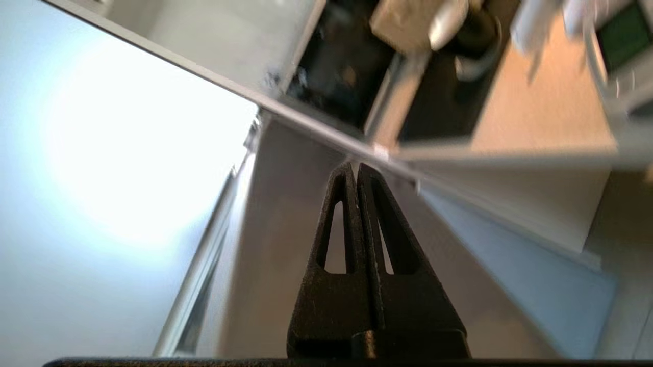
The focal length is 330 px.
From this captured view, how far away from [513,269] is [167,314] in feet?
2.790

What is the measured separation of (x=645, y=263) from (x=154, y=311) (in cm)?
136.0

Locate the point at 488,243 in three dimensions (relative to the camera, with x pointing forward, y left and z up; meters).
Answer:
(0.834, -0.416, -0.152)

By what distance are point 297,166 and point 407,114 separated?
0.295 meters

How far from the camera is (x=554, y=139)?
1.332 feet

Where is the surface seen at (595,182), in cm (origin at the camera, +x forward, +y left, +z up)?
(104.2, -86.9, 0.4)

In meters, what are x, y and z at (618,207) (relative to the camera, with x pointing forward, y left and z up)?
(1.107, -1.002, -0.082)

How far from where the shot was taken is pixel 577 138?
37.8 cm

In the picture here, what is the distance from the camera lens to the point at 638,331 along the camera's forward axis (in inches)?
36.64

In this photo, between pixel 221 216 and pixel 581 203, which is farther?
pixel 581 203

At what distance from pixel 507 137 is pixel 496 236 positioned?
0.450 m

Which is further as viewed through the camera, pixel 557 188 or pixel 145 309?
pixel 557 188

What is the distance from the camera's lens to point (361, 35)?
95.4 cm

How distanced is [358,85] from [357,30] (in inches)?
6.11

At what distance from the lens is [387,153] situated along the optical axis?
80.5cm

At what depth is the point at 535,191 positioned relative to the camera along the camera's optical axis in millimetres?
949

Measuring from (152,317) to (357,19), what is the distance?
0.914 meters

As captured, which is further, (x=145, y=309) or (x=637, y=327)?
(x=637, y=327)

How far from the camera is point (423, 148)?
673mm

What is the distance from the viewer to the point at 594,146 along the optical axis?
0.356 m

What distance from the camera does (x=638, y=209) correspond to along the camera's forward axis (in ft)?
3.468
